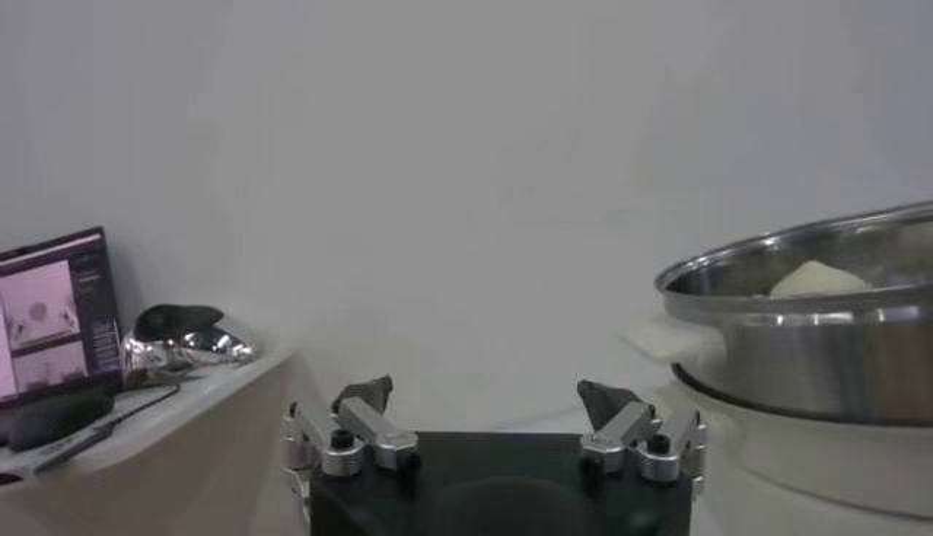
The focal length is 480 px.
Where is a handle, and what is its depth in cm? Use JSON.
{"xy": [668, 340], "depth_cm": 33.1}
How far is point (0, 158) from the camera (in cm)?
73.6
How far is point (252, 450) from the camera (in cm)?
75.2
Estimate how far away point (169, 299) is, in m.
0.736
